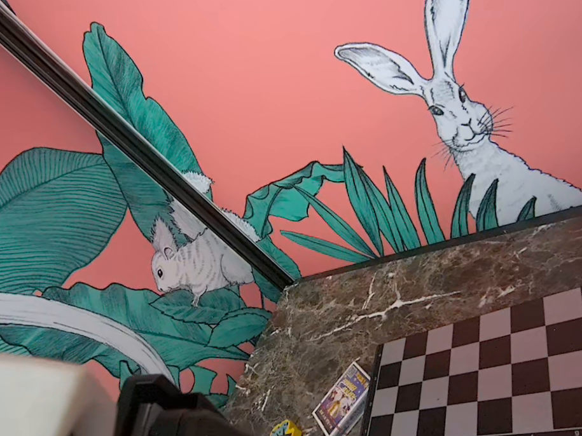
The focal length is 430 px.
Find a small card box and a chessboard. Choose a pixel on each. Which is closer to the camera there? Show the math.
Small card box: pixel (339, 400), depth ~ 55.7 cm
Chessboard: pixel (515, 370), depth ~ 39.0 cm
Compare the depths: 39.0 < 55.7
Answer: chessboard
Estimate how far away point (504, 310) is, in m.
0.437
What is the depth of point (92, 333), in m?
0.747
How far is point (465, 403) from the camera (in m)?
0.406
